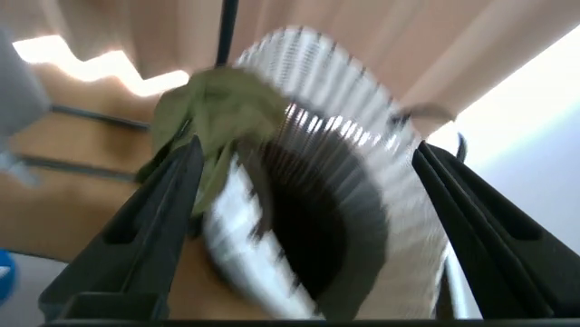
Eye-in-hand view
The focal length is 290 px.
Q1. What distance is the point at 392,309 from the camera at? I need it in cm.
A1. 42.5 centimeters

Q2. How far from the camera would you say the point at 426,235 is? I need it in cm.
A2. 45.7 centimeters

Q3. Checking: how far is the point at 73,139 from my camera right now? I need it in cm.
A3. 68.9 centimeters

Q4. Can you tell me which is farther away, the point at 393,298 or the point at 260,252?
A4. the point at 393,298

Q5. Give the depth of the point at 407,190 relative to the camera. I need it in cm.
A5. 51.8 centimeters

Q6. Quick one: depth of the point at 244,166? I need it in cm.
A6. 33.2 centimeters

